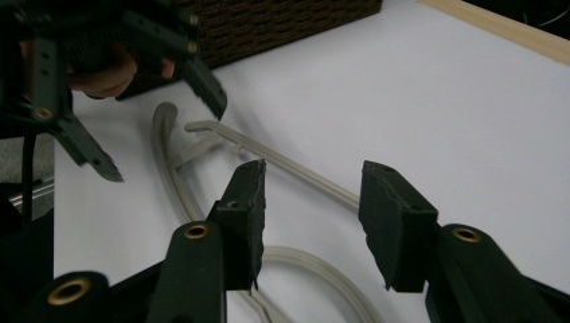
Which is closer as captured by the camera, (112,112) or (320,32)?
(112,112)

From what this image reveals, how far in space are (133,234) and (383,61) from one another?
311mm

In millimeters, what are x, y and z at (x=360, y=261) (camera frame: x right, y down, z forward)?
(51, 66, 193)

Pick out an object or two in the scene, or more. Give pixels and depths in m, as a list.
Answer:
- straight bar (289, 164): 0.245 m

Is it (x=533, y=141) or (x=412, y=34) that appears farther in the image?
(x=412, y=34)

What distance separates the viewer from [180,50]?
19.5 cm

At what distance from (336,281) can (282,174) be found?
0.096m

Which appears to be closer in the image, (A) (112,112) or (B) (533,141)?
(B) (533,141)

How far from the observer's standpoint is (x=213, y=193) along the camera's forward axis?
0.241 meters

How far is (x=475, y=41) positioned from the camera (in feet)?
1.142

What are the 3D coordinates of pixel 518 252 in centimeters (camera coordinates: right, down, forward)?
(15.1, 5.8, 18.7)

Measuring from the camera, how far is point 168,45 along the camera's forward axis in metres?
0.193

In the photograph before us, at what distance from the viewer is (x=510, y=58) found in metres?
0.319

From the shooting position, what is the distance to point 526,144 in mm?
241

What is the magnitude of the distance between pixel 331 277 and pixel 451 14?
1.481ft

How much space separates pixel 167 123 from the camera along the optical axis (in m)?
0.299

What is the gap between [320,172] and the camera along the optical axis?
0.797 feet
